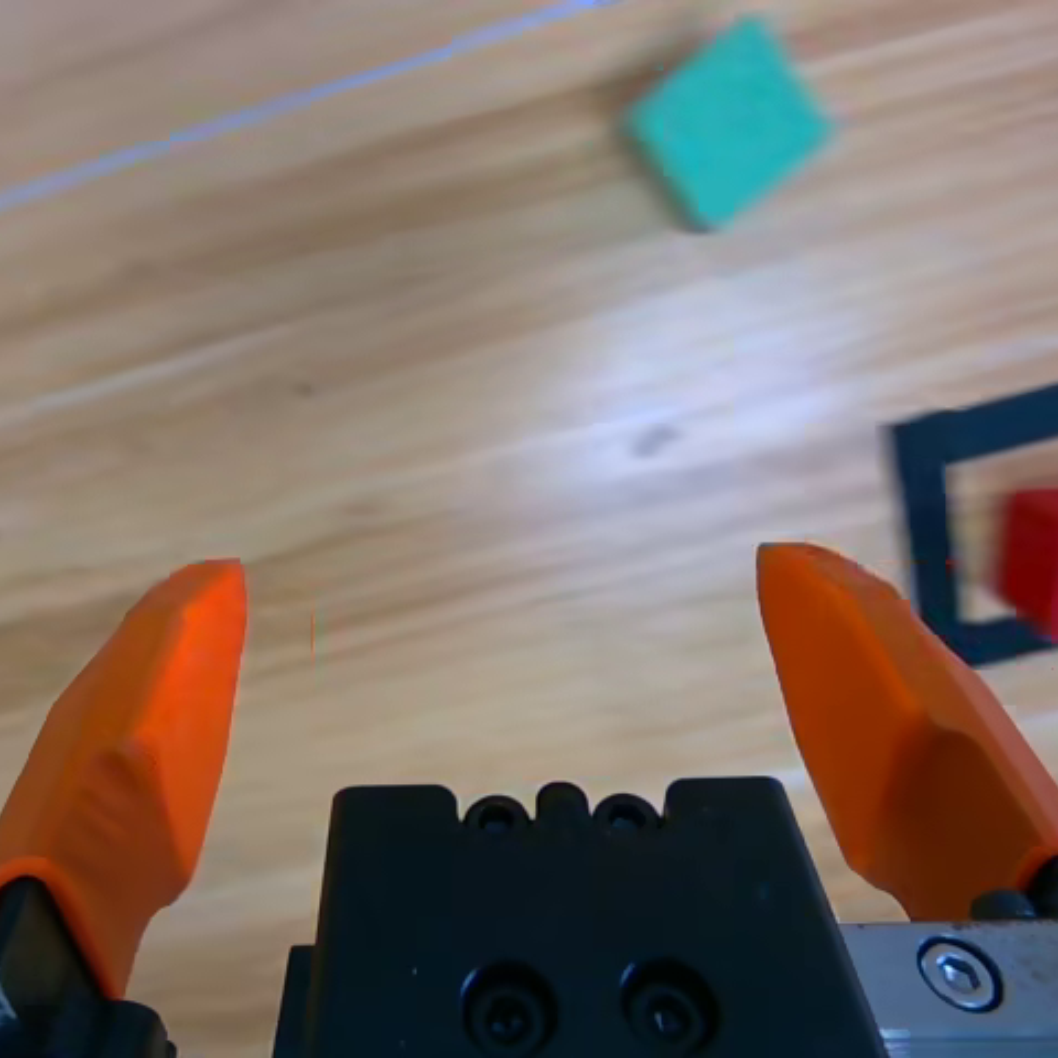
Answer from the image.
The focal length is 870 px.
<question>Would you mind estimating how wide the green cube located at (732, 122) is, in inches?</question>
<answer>I'd say 1.7 inches.</answer>
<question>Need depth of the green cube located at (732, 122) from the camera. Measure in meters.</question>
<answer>Estimated at 0.241 meters.</answer>
